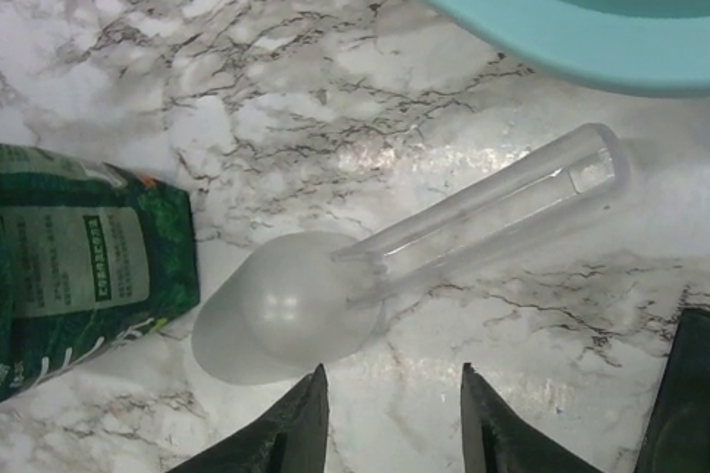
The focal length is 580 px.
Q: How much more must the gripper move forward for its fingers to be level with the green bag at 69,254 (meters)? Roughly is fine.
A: Close to 0.10 m.
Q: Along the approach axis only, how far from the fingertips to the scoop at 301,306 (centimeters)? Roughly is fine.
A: I'd say 7 cm.
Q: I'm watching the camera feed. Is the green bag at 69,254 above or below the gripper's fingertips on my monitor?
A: The green bag at 69,254 appears above the gripper's fingertips in the image.
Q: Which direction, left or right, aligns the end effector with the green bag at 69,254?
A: Hmm, left.
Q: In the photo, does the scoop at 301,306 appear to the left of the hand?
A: yes
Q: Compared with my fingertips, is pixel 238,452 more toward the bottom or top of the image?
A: Pixel 238,452 is nearer the bottom of the image than the fingertips.
